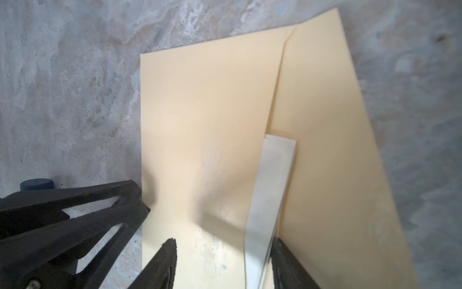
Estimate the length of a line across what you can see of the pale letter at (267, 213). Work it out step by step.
Actual span ≈ 1.7 cm
Endpoints: (249, 209), (279, 216)
Span in pixels = sqrt((279 - 249)^2 + (216 - 209)^2) = 31 px
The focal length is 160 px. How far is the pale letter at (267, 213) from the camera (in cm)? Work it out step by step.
Depth = focal length * actual span / span in pixels = 160 * 1.7 / 31 = 8.8 cm
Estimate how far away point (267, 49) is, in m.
0.088
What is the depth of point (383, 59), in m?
0.070
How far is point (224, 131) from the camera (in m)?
0.102
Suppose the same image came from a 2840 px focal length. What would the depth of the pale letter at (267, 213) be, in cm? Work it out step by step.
Depth = focal length * actual span / span in pixels = 2840 * 1.7 / 31 = 155.7 cm
